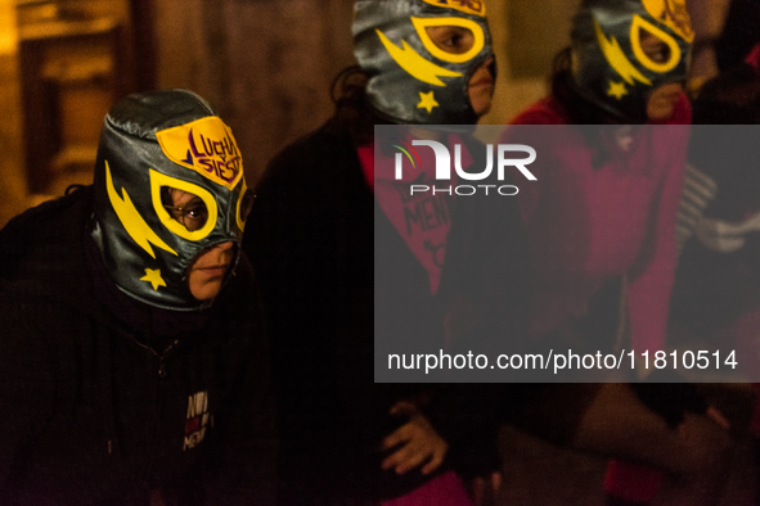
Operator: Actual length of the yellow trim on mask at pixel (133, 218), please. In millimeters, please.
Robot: roughly 125 millimeters
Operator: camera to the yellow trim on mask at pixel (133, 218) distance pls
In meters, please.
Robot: roughly 1.187 meters
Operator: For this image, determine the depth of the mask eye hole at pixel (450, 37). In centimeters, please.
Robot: roughly 143.1 centimeters
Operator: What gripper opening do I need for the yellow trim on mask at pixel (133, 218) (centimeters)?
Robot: roughly 4.8 centimeters
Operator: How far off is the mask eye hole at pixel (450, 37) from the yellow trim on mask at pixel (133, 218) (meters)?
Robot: roughly 0.497 meters
